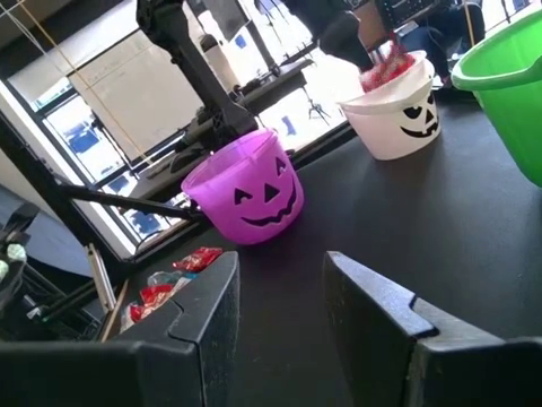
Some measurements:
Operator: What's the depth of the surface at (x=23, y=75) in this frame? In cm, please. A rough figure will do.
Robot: Around 322 cm.
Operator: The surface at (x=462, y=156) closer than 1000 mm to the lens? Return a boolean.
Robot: True
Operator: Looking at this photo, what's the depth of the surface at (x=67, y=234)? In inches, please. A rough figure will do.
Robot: Around 130 in.
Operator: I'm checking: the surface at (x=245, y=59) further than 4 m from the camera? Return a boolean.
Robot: False
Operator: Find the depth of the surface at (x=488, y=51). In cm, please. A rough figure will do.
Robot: Around 37 cm.
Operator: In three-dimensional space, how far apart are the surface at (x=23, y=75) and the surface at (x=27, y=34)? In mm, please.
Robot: Around 365 mm.
